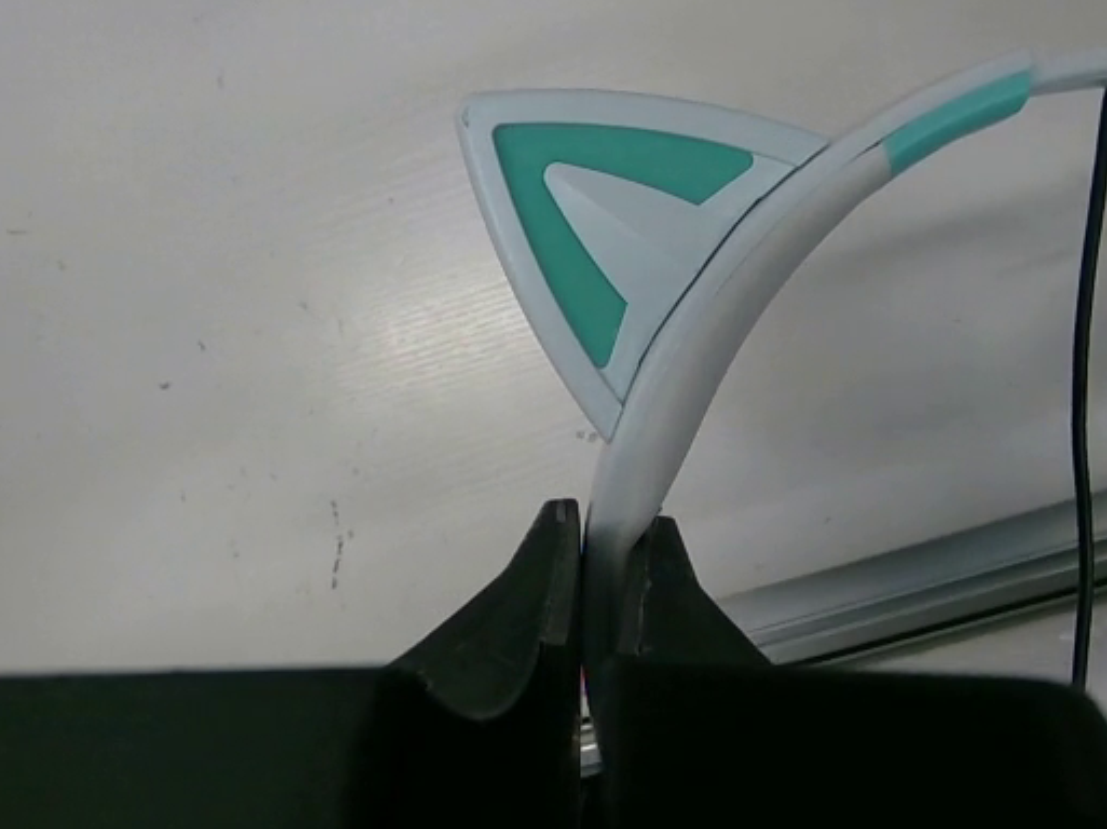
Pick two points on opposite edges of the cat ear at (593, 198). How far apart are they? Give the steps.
Actual span ≈ 4.2 cm
Opposite edges: (464, 104), (698, 276)
Apparent span = sqrt((698 - 464)^2 + (276 - 104)^2) = 290 px
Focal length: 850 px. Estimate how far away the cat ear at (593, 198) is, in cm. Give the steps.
Distance from the camera = focal length * actual span / apparent span = 850 * 4.2 / 290 = 12.3 cm
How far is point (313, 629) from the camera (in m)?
0.38
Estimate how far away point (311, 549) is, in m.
0.38
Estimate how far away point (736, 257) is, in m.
0.12
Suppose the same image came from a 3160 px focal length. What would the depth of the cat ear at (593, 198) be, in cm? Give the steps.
Distance from the camera = focal length * actual span / apparent span = 3160 * 4.2 / 290 = 45.8 cm
